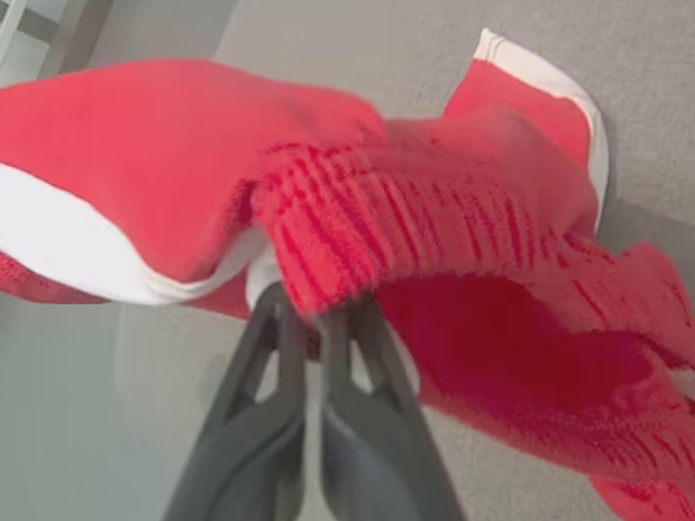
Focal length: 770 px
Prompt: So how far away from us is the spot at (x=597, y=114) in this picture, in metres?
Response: Estimated at 0.338 metres.

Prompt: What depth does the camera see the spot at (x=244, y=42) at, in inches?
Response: 25.5 inches or so.

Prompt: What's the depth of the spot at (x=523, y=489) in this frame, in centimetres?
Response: Approximately 32.2 centimetres.

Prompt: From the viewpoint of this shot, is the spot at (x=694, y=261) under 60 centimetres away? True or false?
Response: true

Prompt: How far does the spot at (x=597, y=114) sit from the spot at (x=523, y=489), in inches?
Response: My estimate is 6.3 inches.

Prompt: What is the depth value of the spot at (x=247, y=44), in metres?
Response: 0.639 metres.

